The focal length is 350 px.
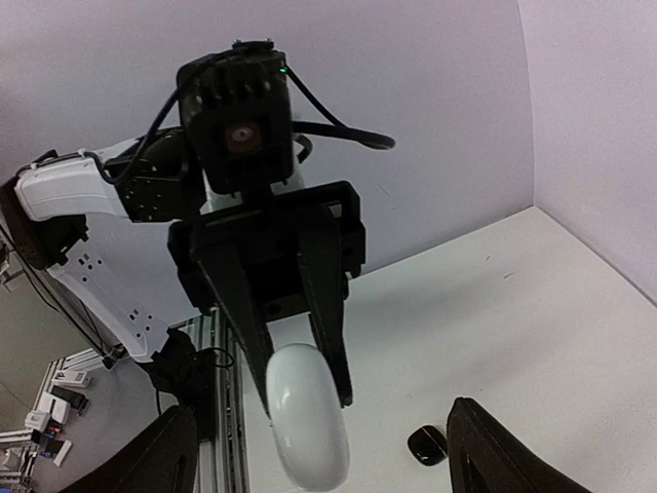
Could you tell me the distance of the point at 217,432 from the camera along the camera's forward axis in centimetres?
49.6

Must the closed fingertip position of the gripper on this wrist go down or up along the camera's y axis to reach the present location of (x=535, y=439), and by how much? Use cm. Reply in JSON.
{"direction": "down", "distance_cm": 19.3}

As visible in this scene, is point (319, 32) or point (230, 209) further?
point (319, 32)

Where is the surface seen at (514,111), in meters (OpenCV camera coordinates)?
(0.387, -0.271, 0.599)

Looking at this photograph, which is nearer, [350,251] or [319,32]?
[350,251]

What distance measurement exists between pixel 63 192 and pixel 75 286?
158 millimetres

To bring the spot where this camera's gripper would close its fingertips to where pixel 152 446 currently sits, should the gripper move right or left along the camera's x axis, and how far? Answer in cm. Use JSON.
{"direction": "left", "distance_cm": 4.0}

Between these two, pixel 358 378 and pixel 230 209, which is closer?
pixel 230 209

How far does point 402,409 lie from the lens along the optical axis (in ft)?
1.489

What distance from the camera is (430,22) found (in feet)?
1.603

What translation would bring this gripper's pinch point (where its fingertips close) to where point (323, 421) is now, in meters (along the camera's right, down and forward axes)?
(0.001, 0.002, 0.007)

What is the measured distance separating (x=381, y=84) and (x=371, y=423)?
523mm

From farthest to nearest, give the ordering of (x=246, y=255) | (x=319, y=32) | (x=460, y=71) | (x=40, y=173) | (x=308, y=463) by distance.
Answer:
1. (x=460, y=71)
2. (x=319, y=32)
3. (x=40, y=173)
4. (x=246, y=255)
5. (x=308, y=463)

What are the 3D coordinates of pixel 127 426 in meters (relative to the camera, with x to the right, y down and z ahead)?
(-0.368, 0.342, 0.543)

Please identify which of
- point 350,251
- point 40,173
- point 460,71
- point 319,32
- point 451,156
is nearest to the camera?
point 350,251

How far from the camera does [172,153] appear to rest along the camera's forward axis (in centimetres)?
23.8

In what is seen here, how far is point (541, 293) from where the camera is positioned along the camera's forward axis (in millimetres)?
523

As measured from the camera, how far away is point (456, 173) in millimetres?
648

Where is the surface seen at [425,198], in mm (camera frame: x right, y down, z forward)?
(203, -94, 665)

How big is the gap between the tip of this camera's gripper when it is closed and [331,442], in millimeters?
10

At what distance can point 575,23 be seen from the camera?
38.1 centimetres

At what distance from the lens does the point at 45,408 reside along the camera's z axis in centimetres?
59.2

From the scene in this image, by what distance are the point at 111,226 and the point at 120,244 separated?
42 millimetres

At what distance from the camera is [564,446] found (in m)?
0.323

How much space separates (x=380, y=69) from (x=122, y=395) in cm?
79.0

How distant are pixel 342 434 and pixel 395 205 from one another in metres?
0.592

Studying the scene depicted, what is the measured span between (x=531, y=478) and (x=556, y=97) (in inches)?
27.03
